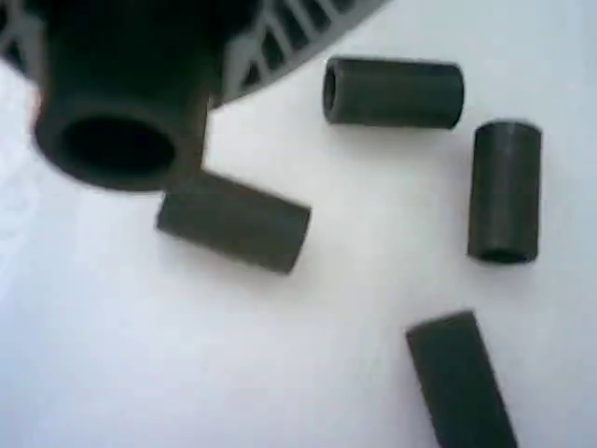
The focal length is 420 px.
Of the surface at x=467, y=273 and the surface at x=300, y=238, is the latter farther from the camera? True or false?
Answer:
False.
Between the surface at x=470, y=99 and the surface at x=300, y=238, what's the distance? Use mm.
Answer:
122 mm.
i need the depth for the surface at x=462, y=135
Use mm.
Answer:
240 mm.
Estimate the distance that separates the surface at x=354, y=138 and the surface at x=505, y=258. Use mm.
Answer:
111 mm.
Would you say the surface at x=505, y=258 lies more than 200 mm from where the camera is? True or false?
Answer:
True.
